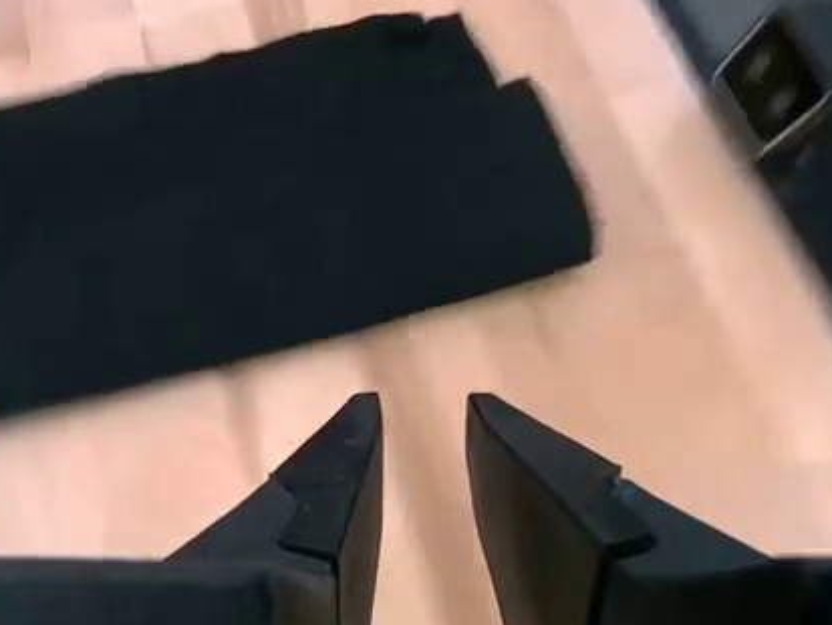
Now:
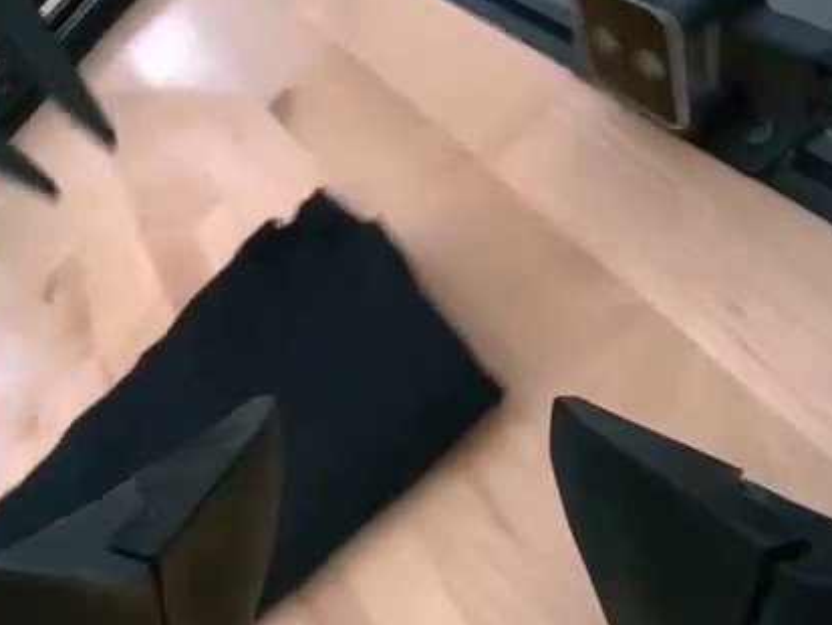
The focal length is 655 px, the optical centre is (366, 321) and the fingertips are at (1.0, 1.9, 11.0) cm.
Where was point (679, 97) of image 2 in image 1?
[776, 140]
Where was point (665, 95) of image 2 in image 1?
[770, 134]
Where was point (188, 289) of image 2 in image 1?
[275, 21]
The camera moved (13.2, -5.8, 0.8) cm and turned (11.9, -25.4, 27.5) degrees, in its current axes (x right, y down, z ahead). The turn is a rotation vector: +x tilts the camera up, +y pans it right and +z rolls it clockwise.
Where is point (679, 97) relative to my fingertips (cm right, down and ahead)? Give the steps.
Same point in image 1: (776, 140)
Lens distortion: small
Without the rotation = (776, 140) rotated by (-11.9, 25.4, -27.5) degrees = (1114, -82)
Disparity in x = 1114 − 679 = 435 px
Pixels from centre = 1114 − 366 = 748 px
Depth = (focal length × move right − pixels from centre × move ahead) / disparity = (655 × 13.2 − 748 × 0.8) / 435 = (8646 − 598.4) / 435 = 8047.6 / 435 = 18.5 cm
Right of the camera ≈ 9.0 cm
Down from the camera ≈ -6.4 cm
From the fingertips = (right, down, depth) − fingertips = (9.0, -6.4, 18.5) − (1.0, 1.9, 11.0) = (8.0, -8.3, 7.5) cm
Between the fingers? no
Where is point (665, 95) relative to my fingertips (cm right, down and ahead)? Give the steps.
Same point in image 1: (770, 134)
Lens distortion: small
Without the rotation = (770, 134) rotated by (-11.9, 25.4, -27.5) degrees = (1098, -82)
Disparity in x = 1098 − 665 = 433 px
Pixels from centre = 1098 − 366 = 732 px
Depth = (focal length × move right − pixels from centre × move ahead) / disparity = (655 × 13.2 − 732 × 0.8) / 433 = (8646 − 585.6) / 433 = 8060.4 / 433 = 18.6 cm
Right of the camera = (x − centre x) × depth / focal length = (665 − 366) × 18.6 / 655 = 8.5 cm
Down from the camera = (y − centre y) × depth / focal length = (95 − 321) × 18.6 / 655 = -6.4 cm
From the fingertips = (right, down, depth) − fingertips = (8.5, -6.4, 18.6) − (1.0, 1.9, 11.0) = (7.5, -8.3, 7.6) cm
Between the fingers? no
